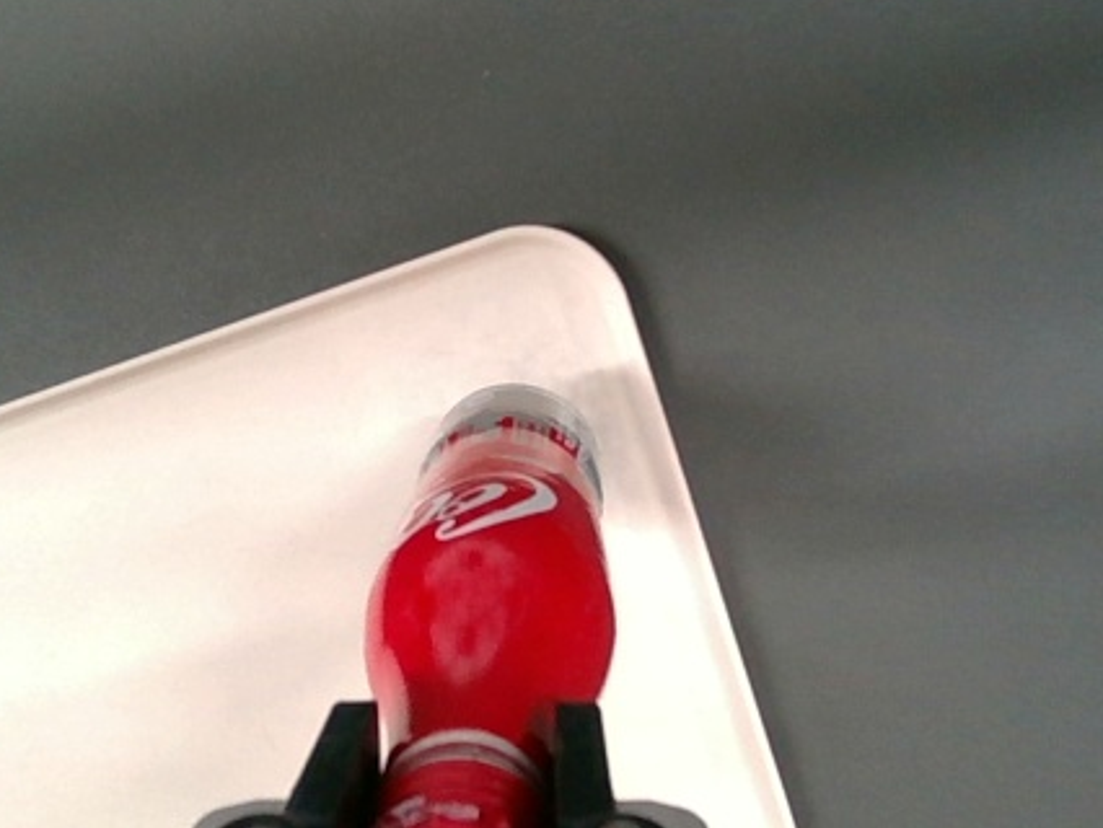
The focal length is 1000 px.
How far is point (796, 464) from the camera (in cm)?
34.8
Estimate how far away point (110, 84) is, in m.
0.352
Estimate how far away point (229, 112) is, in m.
0.349
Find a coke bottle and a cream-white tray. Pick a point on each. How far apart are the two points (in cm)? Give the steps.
Coke bottle: at (488, 619), depth ≈ 16.6 cm
Cream-white tray: at (63, 601), depth ≈ 38.5 cm
Gap across the image ≈ 17.5 cm
Depth gap = 38.5 − 16.6 = 21.9 cm
Distance = √(gap across the image² + depth gap²) = √(17.5² + 21.9²) = 28.0 cm
